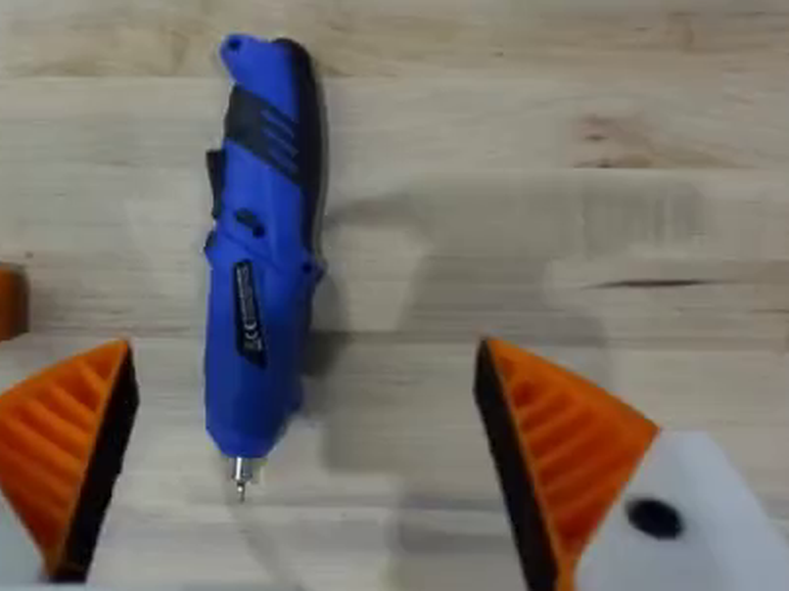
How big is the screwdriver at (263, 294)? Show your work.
Real span ≈ 19.9 cm
Edges: (260, 459), (268, 40)
Apparent span = √((268 - 260)² + (459 - 40)²) = 419 px
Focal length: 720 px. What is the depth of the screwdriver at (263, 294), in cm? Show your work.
Depth = focal length × real span / apparent span = 720 × 19.9 / 419 = 34.2 cm
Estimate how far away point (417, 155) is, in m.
0.368
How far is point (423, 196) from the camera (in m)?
0.369
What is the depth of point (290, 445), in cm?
38.3
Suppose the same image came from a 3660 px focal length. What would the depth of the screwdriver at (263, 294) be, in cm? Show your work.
Depth = focal length × real span / apparent span = 3660 × 19.9 / 419 = 173.8 cm
